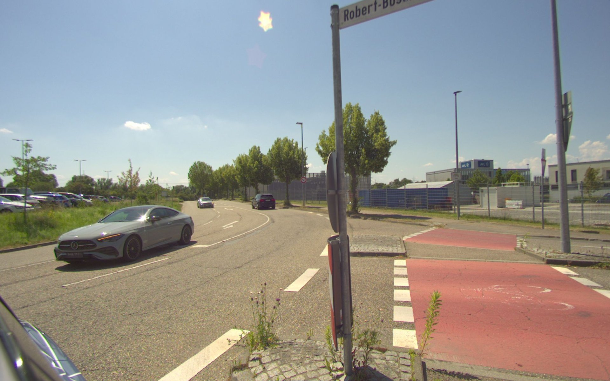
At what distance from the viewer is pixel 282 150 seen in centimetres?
3561

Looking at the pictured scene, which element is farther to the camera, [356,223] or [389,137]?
[389,137]

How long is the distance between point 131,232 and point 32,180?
35.6ft

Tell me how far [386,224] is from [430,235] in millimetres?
4346

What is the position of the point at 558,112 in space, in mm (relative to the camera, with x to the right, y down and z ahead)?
(5372, -1550, 6586)

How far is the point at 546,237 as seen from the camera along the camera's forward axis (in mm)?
11429

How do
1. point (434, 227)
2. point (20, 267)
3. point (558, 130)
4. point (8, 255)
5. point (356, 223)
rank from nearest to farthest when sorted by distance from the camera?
point (558, 130)
point (20, 267)
point (8, 255)
point (434, 227)
point (356, 223)

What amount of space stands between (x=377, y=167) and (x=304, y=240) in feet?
37.3

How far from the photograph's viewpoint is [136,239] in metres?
8.65

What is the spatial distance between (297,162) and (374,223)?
60.7ft

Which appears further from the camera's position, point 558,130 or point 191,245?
point 191,245

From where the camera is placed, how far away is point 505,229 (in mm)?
13768

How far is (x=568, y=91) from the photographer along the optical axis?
6430mm

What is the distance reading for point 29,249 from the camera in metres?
12.1

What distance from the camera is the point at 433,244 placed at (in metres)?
9.14

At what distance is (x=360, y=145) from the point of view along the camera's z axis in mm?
21483

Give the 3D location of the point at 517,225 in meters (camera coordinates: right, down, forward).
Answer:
(10.17, 1.63, 14.88)

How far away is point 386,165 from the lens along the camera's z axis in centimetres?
2151

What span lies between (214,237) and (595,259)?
1175 cm

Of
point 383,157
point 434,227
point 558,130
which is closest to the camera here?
point 558,130

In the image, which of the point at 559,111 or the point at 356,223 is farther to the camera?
the point at 356,223

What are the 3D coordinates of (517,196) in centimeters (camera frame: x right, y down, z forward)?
(3120, 103, 4554)

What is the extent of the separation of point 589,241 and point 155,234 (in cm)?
1394
